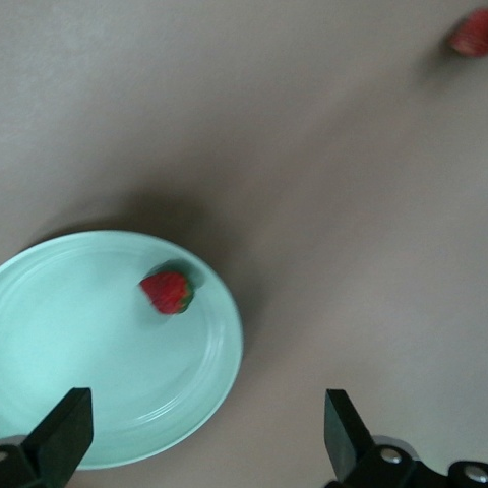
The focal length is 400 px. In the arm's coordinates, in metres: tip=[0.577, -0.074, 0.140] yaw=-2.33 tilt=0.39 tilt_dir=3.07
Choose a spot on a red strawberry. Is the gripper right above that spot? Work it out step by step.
Red strawberry: at (169, 290)
Where the gripper would land: (175, 274)
Offset right in the picture ≈ -0.005 m
Offset up in the picture ≈ -0.009 m
Picture right, in the arm's axes = (cos(yaw), sin(yaw)) = (cos(-2.33), sin(-2.33)) = (-0.688, -0.725)
Picture up, in the arm's axes = (-sin(yaw), cos(yaw)) = (0.725, -0.688)
Move = offset right · picture right + offset up · picture up = -0.005 · (-0.688, -0.725) + (-0.009) · (0.725, -0.688) = (-0.003, 0.010) m
New position = tip + move = (0.577, -0.074) + (-0.003, 0.010) = (0.574, -0.064) m
Distance to move = √((-0.003)² + 0.010²) = 0.010 m
Lined up (within 0.02 m)? 0.010 < 0.02, so yes
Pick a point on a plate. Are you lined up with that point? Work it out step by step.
Plate: at (63, 319)
Where the gripper would land: (175, 274)
Offset right in the picture ≈ -0.082 m
Offset up in the picture ≈ -0.033 m
Picture right, in the arm's axes = (cos(yaw), sin(yaw)) = (cos(-2.33), sin(-2.33)) = (-0.688, -0.725)
Picture up, in the arm's axes = (-sin(yaw), cos(yaw)) = (0.725, -0.688)
Move = offset right · picture right + offset up · picture up = -0.082 · (-0.688, -0.725) + (-0.033) · (0.725, -0.688) = (0.032, 0.082) m
New position = tip + move = (0.577, -0.074) + (0.032, 0.082) = (0.609, 0.008) m
Distance to move = √(0.032² + 0.082²) = 0.088 m
Lined up (within 0.02 m)? 0.088 ≥ 0.02, so no
